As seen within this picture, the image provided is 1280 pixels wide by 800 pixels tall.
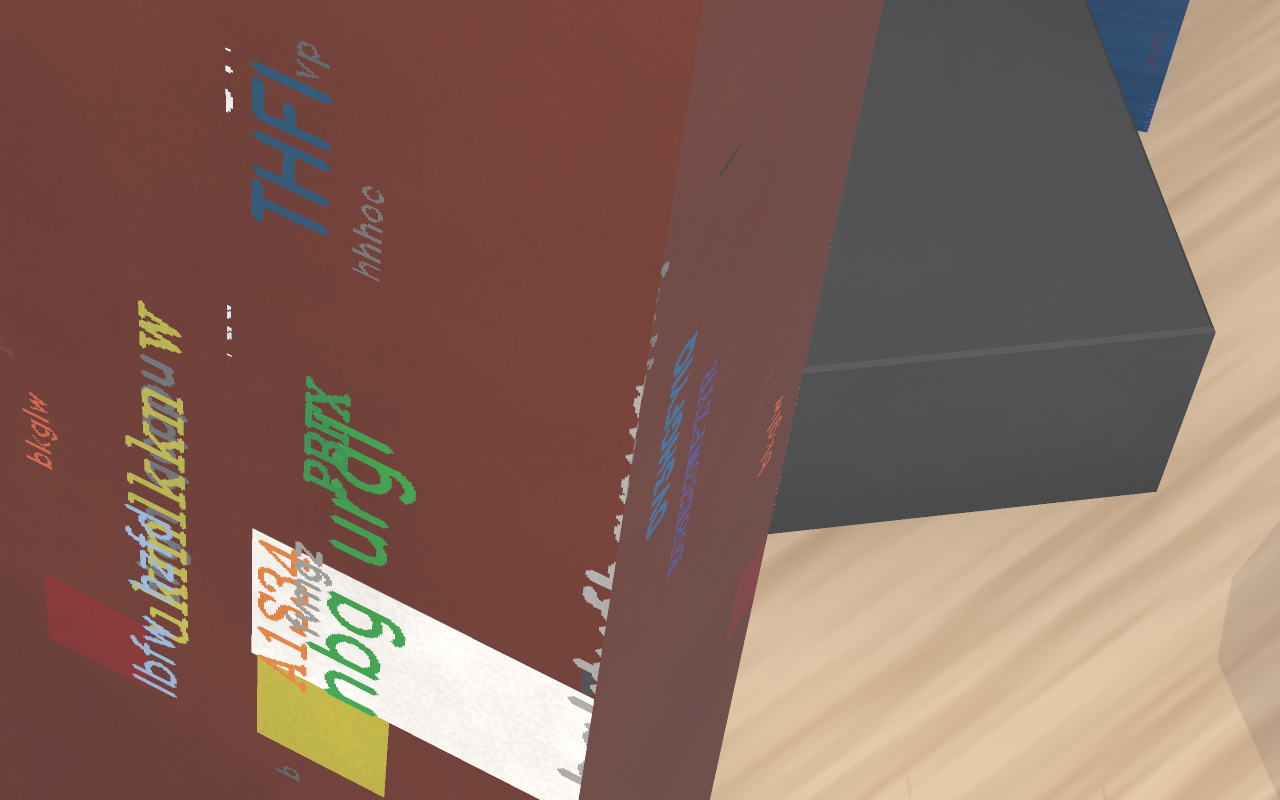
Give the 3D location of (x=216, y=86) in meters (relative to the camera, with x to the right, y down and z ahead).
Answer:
(-0.046, -0.034, 0.353)

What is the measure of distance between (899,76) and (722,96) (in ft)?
0.894

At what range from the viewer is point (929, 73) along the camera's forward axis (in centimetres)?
59.9

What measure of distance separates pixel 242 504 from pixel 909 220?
7.78 inches

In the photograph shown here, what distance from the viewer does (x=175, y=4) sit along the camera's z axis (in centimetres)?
34.7

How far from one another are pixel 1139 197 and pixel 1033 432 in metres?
0.046

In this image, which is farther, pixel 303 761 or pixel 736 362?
pixel 303 761

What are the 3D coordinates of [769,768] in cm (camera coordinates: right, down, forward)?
(2.2, 6.3, 56.1)

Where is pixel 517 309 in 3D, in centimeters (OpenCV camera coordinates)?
(-1.3, -1.0, 35.5)

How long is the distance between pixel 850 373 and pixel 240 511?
6.67 inches

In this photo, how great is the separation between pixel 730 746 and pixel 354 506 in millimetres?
179

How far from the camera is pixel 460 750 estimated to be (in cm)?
42.7

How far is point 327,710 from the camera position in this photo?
0.437 meters

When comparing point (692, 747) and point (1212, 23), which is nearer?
point (692, 747)

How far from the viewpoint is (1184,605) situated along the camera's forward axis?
59.1 centimetres

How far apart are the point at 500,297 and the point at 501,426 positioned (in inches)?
0.86

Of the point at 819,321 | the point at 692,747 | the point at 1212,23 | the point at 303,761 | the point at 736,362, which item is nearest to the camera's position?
the point at 736,362

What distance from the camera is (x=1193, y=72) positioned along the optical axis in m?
0.675

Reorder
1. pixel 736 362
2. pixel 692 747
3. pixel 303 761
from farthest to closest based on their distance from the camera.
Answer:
pixel 692 747, pixel 303 761, pixel 736 362

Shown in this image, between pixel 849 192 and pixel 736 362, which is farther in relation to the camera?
pixel 849 192

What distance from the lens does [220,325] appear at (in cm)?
38.5

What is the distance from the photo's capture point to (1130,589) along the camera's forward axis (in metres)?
0.592

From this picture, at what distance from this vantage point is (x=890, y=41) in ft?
1.980
